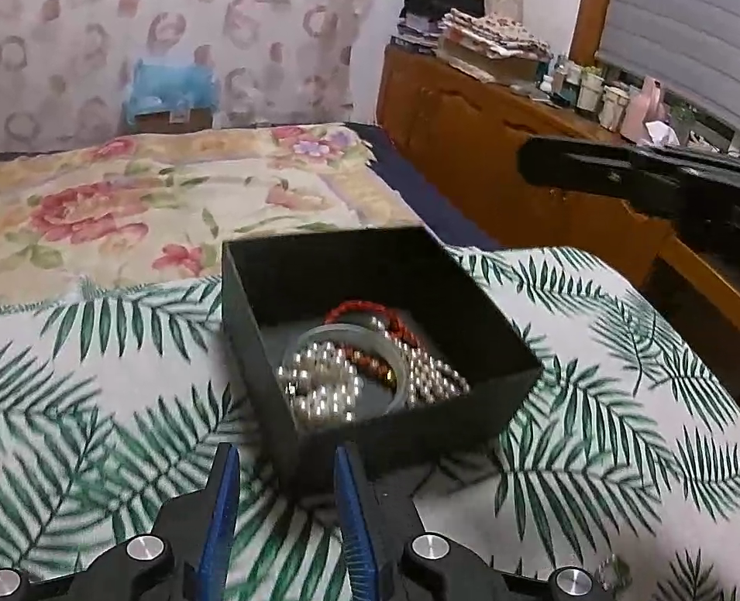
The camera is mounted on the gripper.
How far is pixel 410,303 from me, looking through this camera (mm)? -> approximately 319 mm
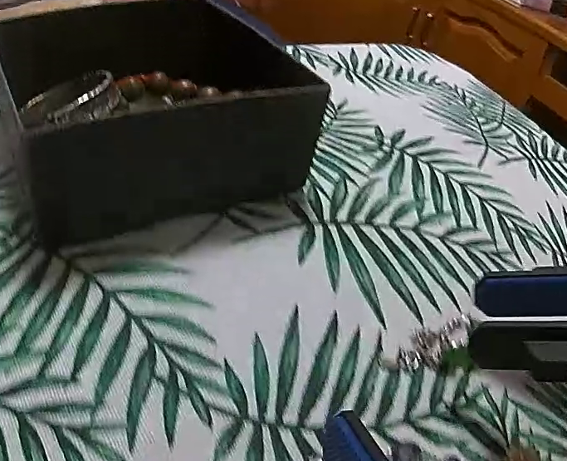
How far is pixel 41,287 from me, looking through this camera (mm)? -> approximately 174 mm
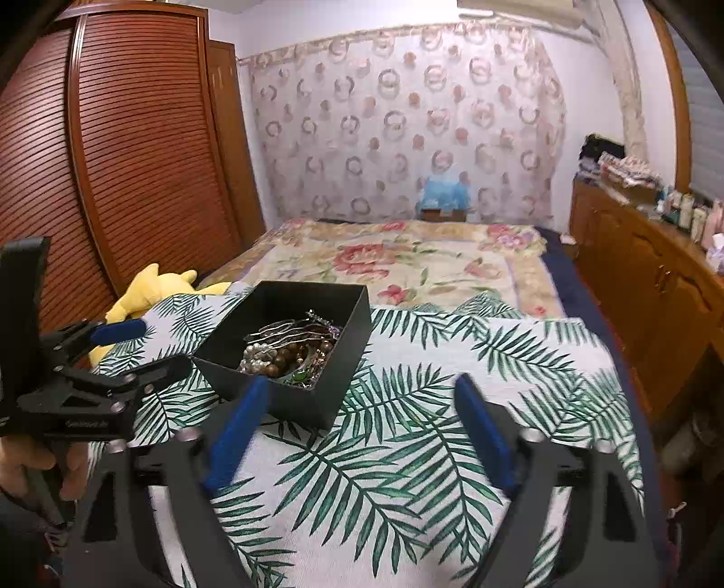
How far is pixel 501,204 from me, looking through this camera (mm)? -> approximately 1712 mm
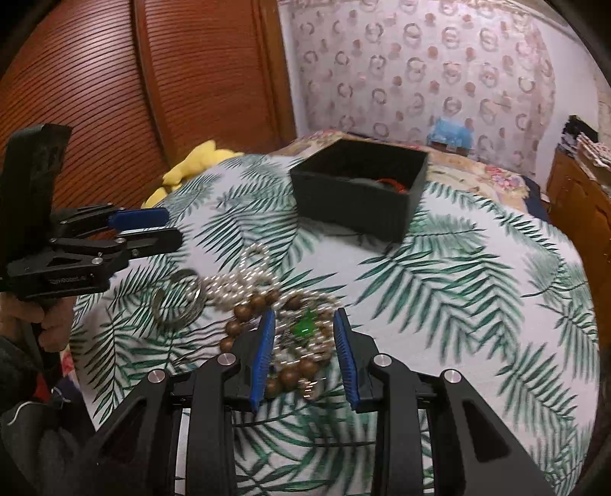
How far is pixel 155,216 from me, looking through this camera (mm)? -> approximately 186 mm
